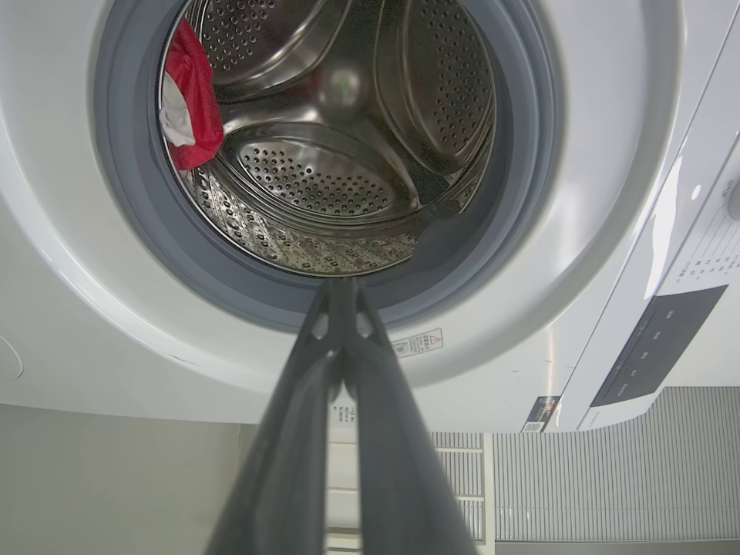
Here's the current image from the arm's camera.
Distance of the spot at pixel (651,248) from the lens in inches?
I'd estimate 12.5 inches.
Find the depth of the spot at pixel (182,66). Answer in inches.
Approximately 14.0 inches.
Checking: how far is the spot at pixel (461,270) from my camera right now in inches?
13.5 inches, roughly.
Identify the one closer to the camera: the spot at pixel (360,153) or the spot at pixel (508,254).
The spot at pixel (508,254) sits closer.
Report the depth value at the spot at pixel (5,126). Answer in inches.
Somewhere near 10.4 inches.
Is the spot at pixel (136,23) out past 20 inches from the camera? Reply YES or NO.
NO
